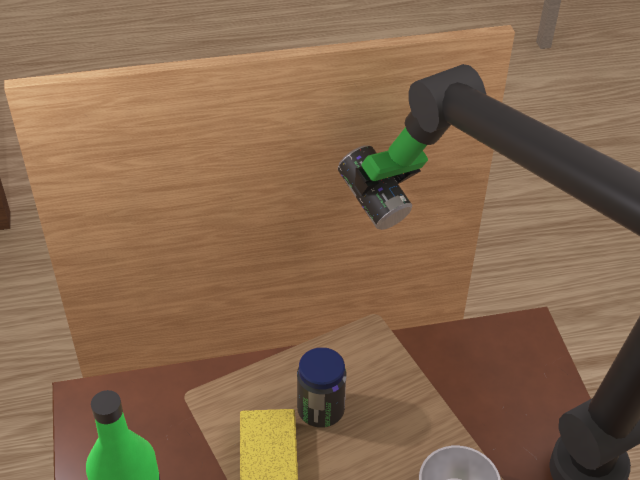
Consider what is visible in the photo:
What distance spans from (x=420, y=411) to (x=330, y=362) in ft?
0.532

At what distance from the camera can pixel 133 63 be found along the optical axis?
301.7cm

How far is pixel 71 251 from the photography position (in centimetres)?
163.4

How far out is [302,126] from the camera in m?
1.543

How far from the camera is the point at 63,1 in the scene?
3252 millimetres

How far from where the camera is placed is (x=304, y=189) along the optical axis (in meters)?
1.640

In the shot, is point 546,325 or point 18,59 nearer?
point 546,325

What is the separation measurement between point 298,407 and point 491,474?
26.9 cm

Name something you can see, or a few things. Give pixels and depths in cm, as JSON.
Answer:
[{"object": "can", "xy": [381, 196], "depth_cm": 150.0}]

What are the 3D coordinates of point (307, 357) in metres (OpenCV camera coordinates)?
(-0.016, 0.154, 1.288)

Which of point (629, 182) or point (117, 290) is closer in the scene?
point (629, 182)

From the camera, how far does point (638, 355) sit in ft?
3.460

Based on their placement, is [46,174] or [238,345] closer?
[46,174]

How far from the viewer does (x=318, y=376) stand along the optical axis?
1.267m

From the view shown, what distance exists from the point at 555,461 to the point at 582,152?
0.418 m

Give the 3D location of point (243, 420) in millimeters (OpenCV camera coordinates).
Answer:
(-101, 238, 1301)

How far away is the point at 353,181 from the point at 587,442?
1.794 ft

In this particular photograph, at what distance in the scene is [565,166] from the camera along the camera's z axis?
3.606ft
